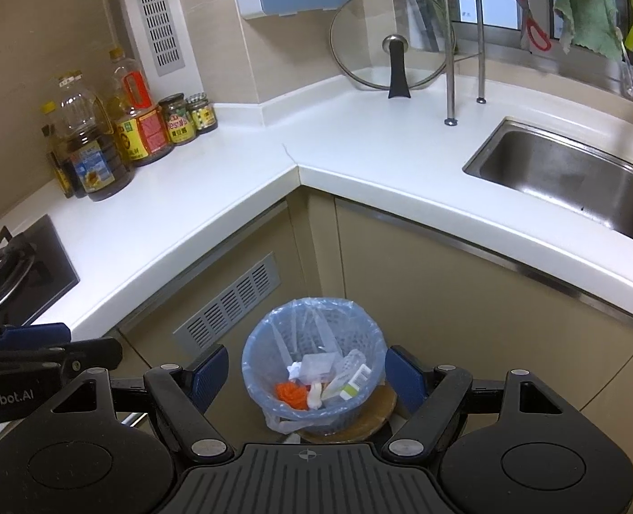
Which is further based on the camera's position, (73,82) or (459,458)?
(73,82)

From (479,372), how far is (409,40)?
2.975ft

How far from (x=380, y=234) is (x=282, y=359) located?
30.9cm

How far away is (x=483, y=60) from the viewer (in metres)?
0.670

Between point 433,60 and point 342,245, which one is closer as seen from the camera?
point 342,245

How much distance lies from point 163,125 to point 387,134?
0.503 meters

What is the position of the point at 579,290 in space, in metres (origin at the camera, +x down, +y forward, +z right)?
(0.038, 0.327, 0.332)

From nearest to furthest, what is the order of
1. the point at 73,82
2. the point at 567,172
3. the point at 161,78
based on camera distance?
the point at 73,82 → the point at 567,172 → the point at 161,78

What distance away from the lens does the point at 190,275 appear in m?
0.472

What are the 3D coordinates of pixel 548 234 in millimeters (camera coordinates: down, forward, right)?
(-30, 341, 283)

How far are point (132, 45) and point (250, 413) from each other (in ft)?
3.053

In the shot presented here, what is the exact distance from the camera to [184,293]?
47.5cm

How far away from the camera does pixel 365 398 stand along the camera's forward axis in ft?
1.569

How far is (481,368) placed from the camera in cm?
53.9

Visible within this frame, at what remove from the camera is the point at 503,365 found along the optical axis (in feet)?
1.623

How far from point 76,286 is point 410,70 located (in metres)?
0.981

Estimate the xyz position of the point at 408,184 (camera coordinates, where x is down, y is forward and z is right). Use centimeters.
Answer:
(-10.2, 45.6, 12.9)

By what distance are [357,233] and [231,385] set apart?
387mm

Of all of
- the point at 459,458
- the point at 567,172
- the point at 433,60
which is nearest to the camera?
the point at 459,458

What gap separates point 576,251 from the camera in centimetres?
31.4

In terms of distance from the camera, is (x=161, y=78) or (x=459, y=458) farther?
(x=161, y=78)

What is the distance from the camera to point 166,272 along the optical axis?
0.415 metres

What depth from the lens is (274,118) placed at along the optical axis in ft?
2.372
